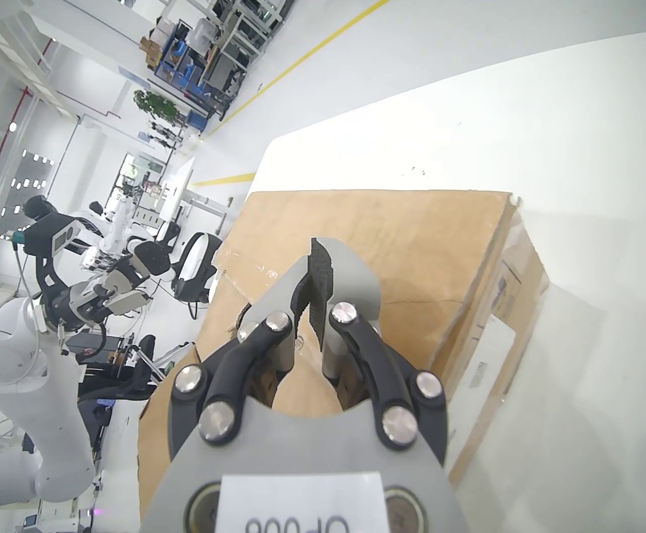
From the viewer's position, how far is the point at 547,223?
20.6 cm

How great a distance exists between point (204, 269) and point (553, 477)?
2211 millimetres

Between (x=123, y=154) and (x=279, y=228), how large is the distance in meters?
7.31

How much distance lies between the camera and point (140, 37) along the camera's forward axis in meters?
3.97

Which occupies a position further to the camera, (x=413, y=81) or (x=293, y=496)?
(x=413, y=81)

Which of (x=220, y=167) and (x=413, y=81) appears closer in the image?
(x=413, y=81)

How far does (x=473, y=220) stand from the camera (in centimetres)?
10.5

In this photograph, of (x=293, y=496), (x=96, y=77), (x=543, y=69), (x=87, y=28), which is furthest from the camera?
(x=96, y=77)

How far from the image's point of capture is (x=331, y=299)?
0.10 metres

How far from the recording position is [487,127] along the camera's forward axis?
0.891 ft

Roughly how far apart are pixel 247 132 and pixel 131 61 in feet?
10.59

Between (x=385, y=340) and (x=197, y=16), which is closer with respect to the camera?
(x=385, y=340)

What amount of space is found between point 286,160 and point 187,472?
0.71m

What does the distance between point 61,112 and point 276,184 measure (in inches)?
300.46

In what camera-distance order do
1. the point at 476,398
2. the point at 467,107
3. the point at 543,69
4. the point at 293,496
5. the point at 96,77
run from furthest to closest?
the point at 96,77 > the point at 467,107 > the point at 543,69 > the point at 476,398 > the point at 293,496

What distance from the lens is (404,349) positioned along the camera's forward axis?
0.357 ft

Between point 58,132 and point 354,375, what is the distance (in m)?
8.02

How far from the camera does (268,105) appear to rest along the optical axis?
2.82 meters

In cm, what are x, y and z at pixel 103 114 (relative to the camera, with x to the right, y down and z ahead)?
(-473.1, -321.2, 508.1)

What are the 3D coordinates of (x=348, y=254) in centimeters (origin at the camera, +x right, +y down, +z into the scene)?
(1.5, -0.2, 10.8)

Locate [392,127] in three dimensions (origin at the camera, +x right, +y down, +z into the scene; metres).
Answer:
(0.131, -0.218, 0.397)

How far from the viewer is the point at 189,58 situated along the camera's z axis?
4.09 m

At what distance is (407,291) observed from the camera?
118 millimetres
